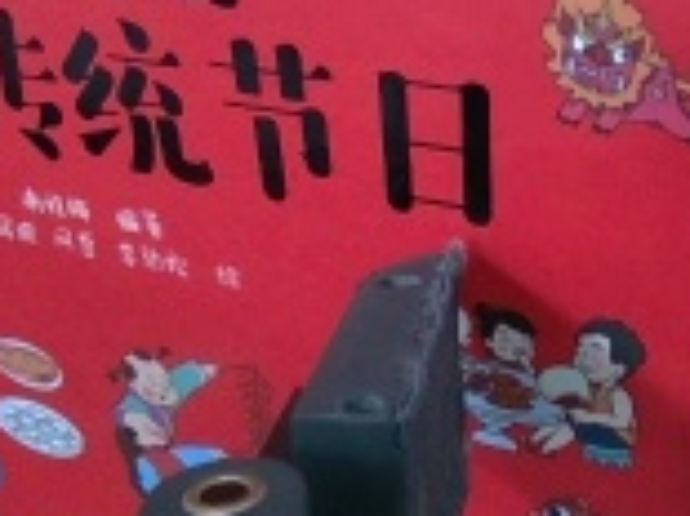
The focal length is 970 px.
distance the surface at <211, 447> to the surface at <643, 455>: 6.5 centimeters
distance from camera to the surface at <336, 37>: 9.1 centimeters
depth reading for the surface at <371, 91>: 9.1 centimeters
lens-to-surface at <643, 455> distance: 9.3 centimeters
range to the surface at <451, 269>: 9.1 centimeters
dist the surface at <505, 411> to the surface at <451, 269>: 1.8 centimeters
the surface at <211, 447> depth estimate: 13.8 centimeters
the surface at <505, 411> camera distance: 9.9 centimeters
